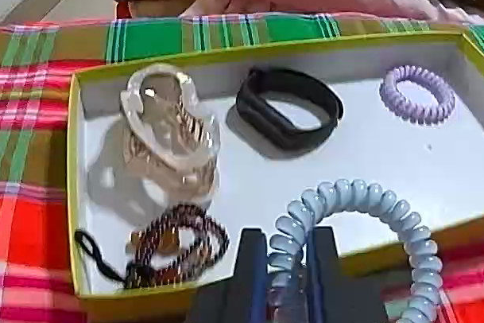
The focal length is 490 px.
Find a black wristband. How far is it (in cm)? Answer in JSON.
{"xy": [257, 112], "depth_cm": 29.5}
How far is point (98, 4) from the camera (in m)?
1.292
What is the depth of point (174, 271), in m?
0.222
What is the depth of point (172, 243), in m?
0.232
